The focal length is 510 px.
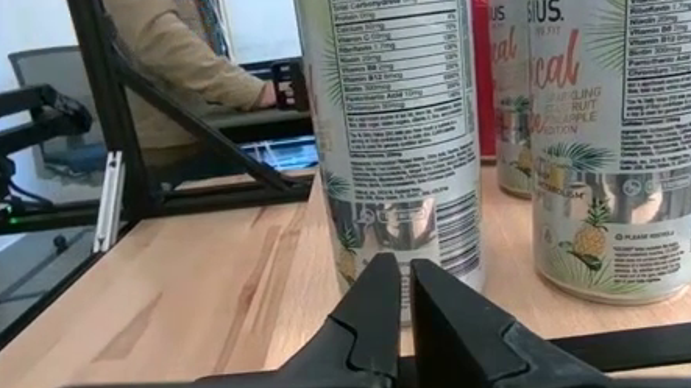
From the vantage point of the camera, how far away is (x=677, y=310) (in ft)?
0.542

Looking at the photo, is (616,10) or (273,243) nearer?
(616,10)

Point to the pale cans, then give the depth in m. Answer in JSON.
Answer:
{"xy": [395, 94], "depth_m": 0.145}

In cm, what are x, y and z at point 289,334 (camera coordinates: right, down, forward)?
(-2.0, 5.0, 18.2)

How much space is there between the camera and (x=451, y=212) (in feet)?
0.526

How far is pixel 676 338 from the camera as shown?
153mm

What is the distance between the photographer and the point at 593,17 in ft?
0.463

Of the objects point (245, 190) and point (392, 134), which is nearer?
point (392, 134)

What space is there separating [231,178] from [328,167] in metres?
0.740

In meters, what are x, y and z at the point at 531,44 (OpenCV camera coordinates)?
(0.062, -0.050, 0.166)

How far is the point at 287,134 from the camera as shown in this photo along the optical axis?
1191 mm

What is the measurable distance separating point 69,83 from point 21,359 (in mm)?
3006

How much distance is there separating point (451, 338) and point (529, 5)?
0.434 ft

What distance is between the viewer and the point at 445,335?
0.075m

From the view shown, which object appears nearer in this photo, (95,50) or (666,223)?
(666,223)

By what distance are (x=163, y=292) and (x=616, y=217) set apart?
0.489 meters

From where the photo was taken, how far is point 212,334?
18.00 inches

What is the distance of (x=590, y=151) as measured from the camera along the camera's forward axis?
154mm
